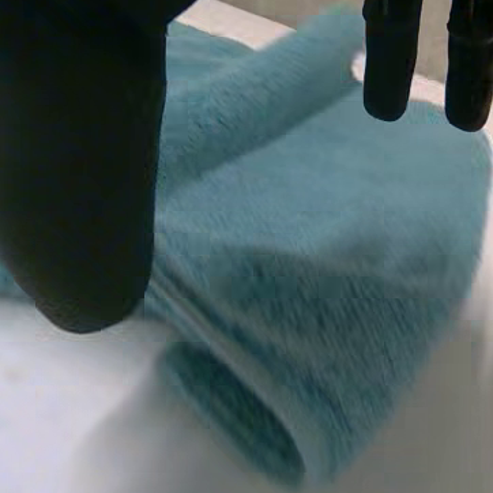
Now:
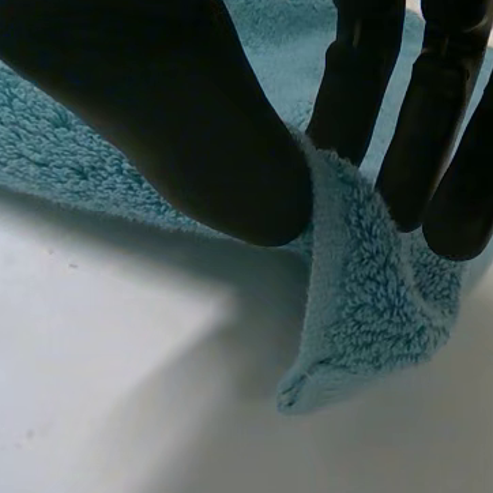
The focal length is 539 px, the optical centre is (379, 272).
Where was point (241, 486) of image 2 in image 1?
out of view
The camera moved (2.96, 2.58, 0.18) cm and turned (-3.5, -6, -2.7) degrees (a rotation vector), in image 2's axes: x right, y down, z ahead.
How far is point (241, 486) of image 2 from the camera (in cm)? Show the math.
Same point in image 1: out of view, so can't triangulate
Depth by eye ≈ 13.4 cm
